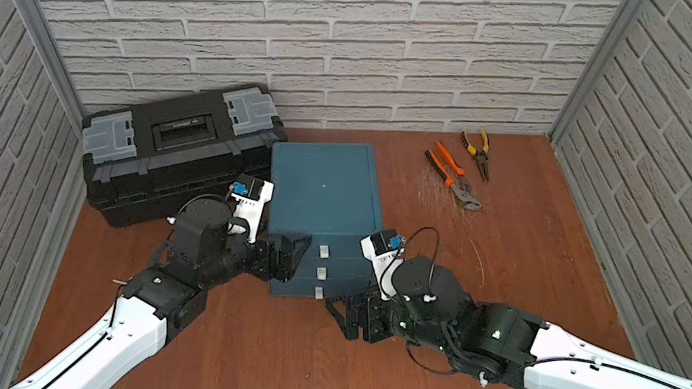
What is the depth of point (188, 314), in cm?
58.7
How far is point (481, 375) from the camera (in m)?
0.544
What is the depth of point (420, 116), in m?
1.237
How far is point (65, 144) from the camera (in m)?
1.189
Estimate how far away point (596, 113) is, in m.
1.117
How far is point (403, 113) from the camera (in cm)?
122.7
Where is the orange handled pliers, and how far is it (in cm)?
(455, 176), 114.9 cm
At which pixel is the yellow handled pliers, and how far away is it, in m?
(480, 154), 1.186 m
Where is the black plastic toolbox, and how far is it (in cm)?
(153, 163), 94.2 cm
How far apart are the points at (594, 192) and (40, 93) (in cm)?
125.1
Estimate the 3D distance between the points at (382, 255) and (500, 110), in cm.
72.2
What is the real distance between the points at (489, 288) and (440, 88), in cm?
47.4
